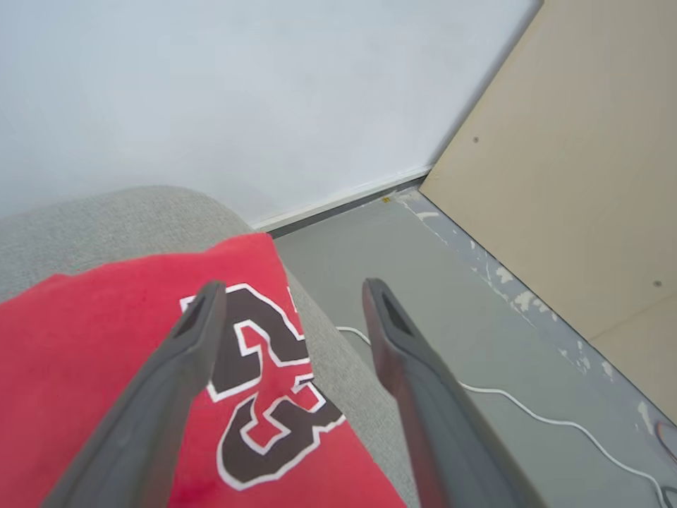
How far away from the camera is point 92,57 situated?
0.312 meters

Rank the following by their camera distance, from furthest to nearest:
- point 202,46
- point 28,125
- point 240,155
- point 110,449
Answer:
point 240,155
point 202,46
point 28,125
point 110,449

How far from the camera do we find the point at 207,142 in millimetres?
465

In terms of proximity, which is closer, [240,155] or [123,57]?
[123,57]

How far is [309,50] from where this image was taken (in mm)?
475

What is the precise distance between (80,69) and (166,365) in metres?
0.372

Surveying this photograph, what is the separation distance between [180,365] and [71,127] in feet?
1.276

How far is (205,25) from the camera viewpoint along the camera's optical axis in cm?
36.5

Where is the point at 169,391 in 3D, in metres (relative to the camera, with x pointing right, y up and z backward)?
(-0.035, -0.028, -0.067)

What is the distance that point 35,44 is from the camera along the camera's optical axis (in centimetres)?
27.4

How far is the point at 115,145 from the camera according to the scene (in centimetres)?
38.0

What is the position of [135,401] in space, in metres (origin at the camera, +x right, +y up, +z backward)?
(-0.040, -0.029, -0.062)

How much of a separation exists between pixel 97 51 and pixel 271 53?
7.87 inches

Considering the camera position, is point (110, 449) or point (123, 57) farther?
point (123, 57)

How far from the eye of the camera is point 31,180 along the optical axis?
340 mm

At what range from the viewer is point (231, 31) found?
0.388m

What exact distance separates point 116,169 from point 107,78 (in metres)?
0.105

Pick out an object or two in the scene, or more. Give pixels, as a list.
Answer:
- grey floor (418, 268)
- garment (30, 367)
